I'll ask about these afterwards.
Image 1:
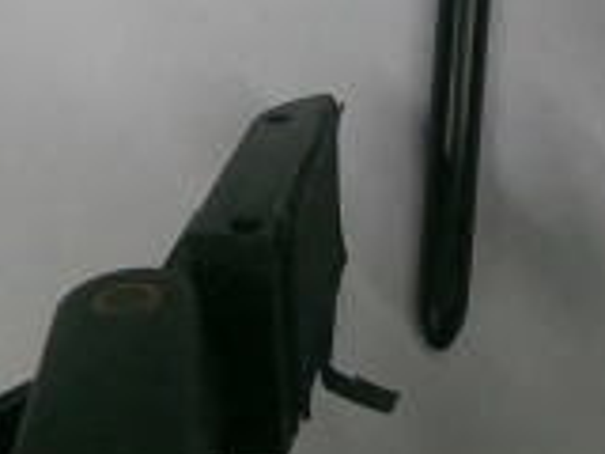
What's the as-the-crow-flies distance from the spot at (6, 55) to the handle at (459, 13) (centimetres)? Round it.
7

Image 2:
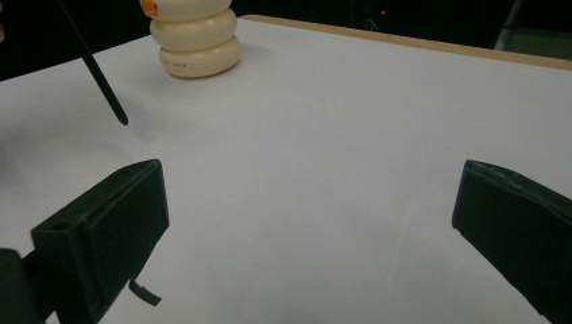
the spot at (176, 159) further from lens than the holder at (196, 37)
No.

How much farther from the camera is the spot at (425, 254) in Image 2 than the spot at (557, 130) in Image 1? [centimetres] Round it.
4

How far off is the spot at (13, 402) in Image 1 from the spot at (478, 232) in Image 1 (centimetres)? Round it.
7

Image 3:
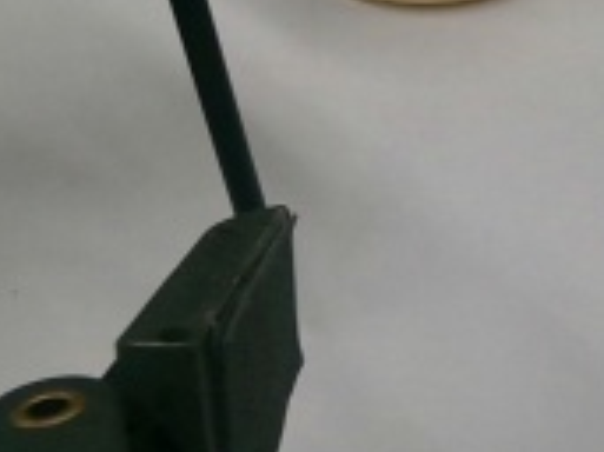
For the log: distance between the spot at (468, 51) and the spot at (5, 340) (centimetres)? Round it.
19

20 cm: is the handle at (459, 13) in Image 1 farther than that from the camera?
No.

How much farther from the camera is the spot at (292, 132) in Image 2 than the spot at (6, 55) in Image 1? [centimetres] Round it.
13

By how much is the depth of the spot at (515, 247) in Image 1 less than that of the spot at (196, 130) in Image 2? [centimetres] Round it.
15

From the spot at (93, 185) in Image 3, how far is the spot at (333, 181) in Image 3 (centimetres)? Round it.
7

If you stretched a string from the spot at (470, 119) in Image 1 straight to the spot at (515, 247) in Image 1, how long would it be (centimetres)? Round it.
2

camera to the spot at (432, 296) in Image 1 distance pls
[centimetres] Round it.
12

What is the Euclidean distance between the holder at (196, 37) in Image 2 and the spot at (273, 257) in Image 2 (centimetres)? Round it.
26

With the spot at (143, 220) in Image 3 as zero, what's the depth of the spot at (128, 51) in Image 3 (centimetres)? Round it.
9

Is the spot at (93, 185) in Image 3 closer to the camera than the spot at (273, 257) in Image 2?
No.

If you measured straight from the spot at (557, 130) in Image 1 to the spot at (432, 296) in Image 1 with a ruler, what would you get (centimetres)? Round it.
3

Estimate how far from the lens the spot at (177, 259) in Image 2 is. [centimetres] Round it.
16

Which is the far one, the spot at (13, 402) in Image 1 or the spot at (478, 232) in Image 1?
spot at (478, 232) in Image 1

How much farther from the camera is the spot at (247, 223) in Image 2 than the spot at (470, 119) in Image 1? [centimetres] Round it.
7

